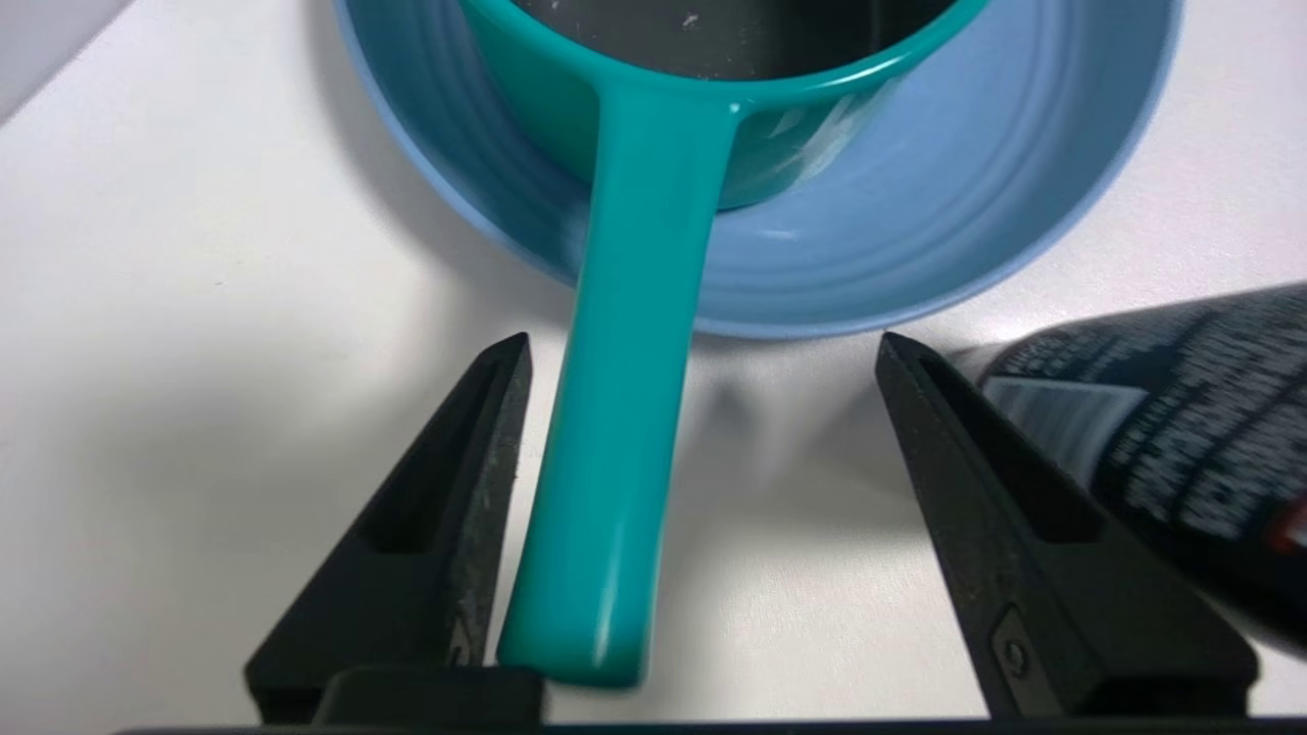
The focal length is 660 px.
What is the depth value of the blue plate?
About 6.5 in.
